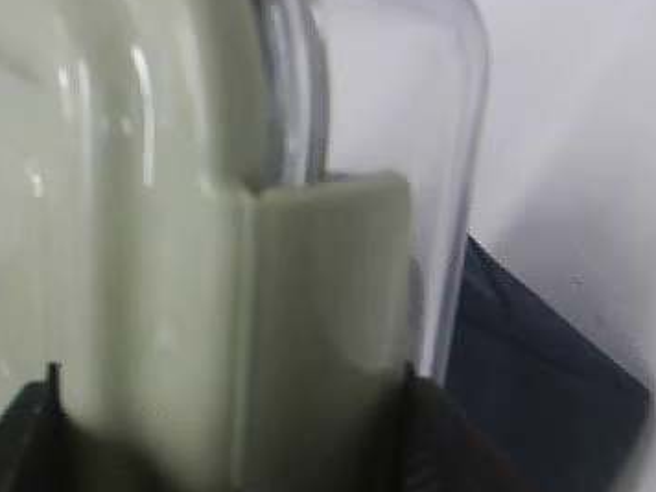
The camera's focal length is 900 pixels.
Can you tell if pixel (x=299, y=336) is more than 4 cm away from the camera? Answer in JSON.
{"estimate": true}
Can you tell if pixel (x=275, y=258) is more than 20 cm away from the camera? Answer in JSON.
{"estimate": false}
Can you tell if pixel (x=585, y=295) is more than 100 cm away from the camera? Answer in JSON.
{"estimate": false}
